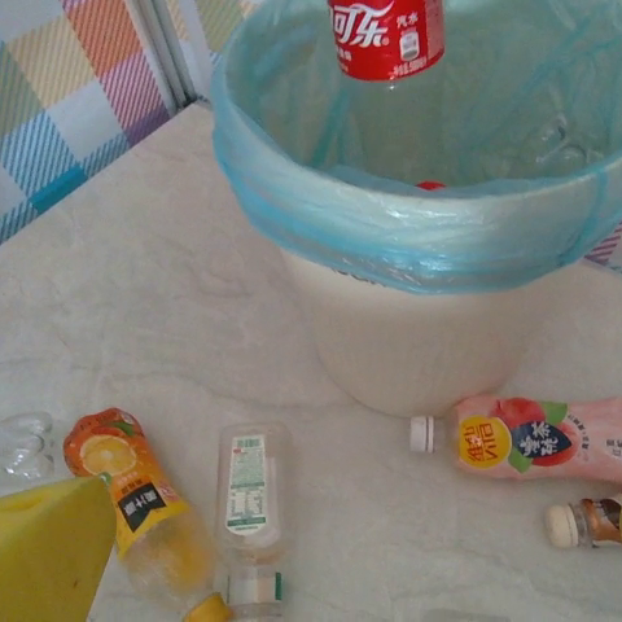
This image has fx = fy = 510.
- If the photo were rotated 90 degrees clockwise, which would be further right: the pink bottle near x=614, y=439 or the orange bottle near x=165, y=543?
= the pink bottle
- Putting the white cap near x=560, y=521 into the spot the orange bottle near x=165, y=543 currently occupies means moving it which way in the image, right or left?
= left
- If you cut the photo vertically between the pink bottle near x=614, y=439 and the orange bottle near x=165, y=543, would the orange bottle near x=165, y=543 be on the left-hand piece?
= yes
